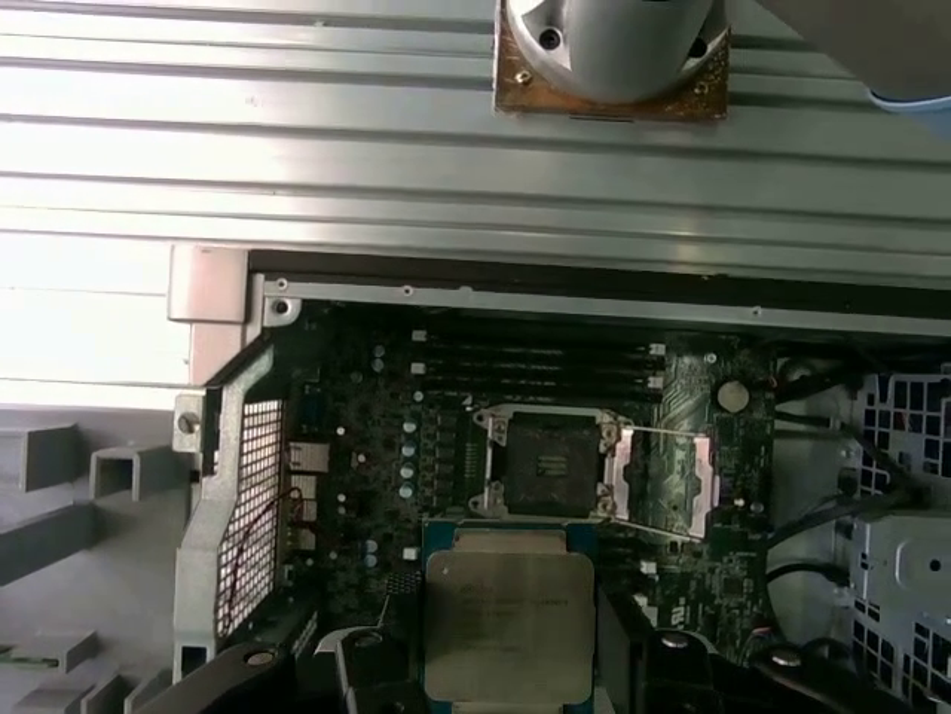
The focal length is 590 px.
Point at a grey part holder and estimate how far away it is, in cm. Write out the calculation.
Pixel: (40, 457)
Edge pixels: (39, 427), (42, 488)
Size in the image = sqrt((42 - 39)^2 + (488 - 427)^2) = 61 px
Actual size: about 3.9 cm
Depth = focal length * actual size / size in the image = 590 * 3.9 / 61 = 37.7 cm
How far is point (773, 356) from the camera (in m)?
0.38
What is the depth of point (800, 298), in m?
0.23
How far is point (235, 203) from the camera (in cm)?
40.5
